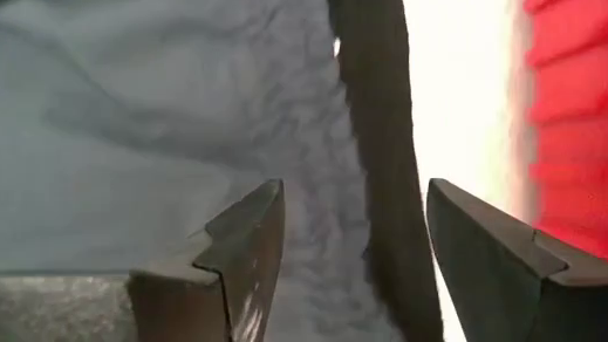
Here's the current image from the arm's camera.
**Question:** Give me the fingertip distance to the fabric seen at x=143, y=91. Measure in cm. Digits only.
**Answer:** 13.0

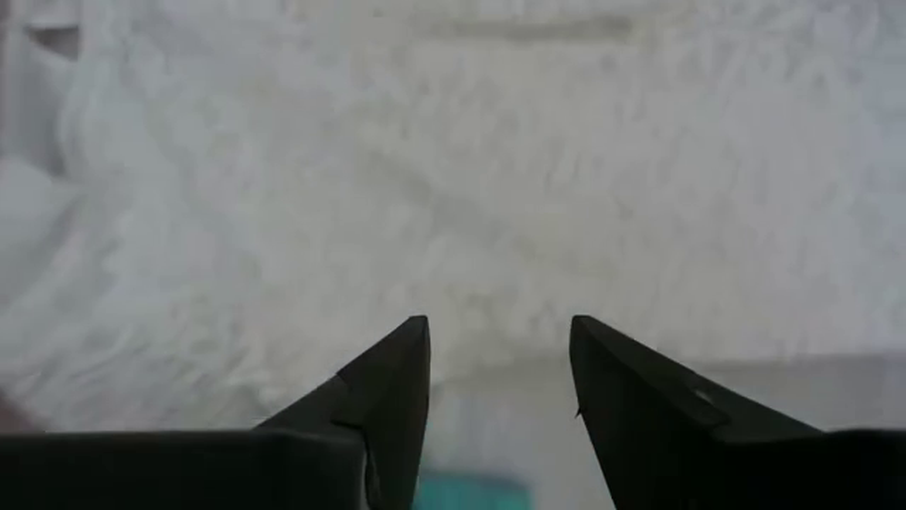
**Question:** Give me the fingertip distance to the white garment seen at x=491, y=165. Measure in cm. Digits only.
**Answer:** 19.8

